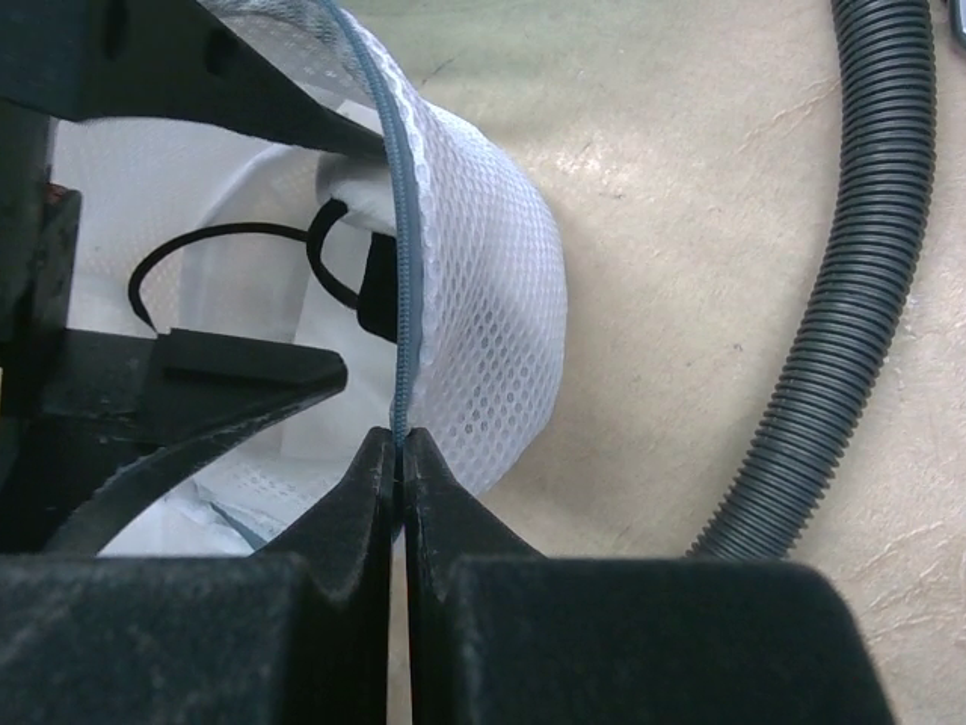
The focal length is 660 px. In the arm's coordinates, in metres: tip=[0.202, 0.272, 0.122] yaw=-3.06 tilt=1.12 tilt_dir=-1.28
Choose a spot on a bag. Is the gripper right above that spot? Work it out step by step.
Bag: pixel (435, 391)
Going straight down, the gripper lands at: (517, 462)
Error right in the picture ≈ 0.005 m, after correcting for the viewing angle (in raw pixels, the point is left of the landing spot)
Error up in the picture ≈ 0.013 m
Picture right, in the arm's axes = (cos(yaw), sin(yaw)) = (cos(-3.06), sin(-3.06)) = (-0.997, -0.082)
Picture up, in the arm's axes = (-sin(yaw), cos(yaw)) = (0.082, -0.997)
Move = error right · picture right + error up · picture up = 0.005 · (-0.997, -0.082) + 0.013 · (0.082, -0.997) = (-0.004, -0.013) m
Goal = tip + move = (0.202, 0.272) + (-0.004, -0.013) = (0.198, 0.259) m
Distance to move = √((-0.004)² + (-0.013)²) = 0.014 m
Lined up (within 0.02 m)? 0.014 < 0.02, so yes
